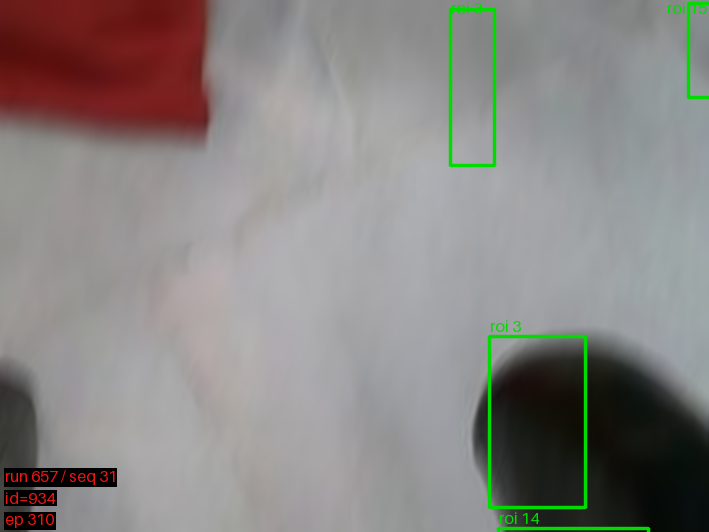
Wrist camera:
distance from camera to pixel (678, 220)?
70.3 cm.

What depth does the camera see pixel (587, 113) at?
71.7 cm.

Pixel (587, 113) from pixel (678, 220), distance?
8.7 cm.

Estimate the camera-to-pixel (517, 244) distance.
69.2 cm.

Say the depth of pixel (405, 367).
66.8 cm.

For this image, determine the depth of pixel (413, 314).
67.6 cm.

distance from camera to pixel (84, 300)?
66.6 cm.

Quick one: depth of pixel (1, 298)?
66.3 cm.

